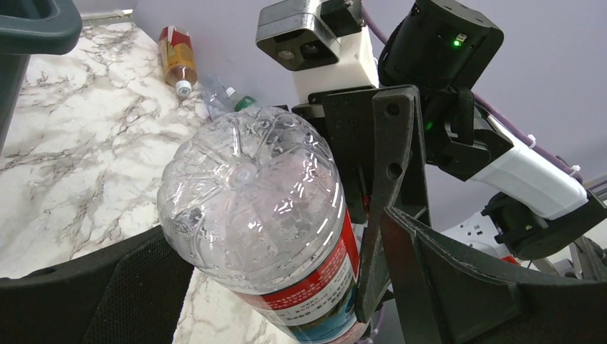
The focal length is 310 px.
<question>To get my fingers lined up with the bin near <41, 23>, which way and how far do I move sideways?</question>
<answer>Left by 11.1 centimetres</answer>
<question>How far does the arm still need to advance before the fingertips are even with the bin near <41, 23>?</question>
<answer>6.0 centimetres</answer>
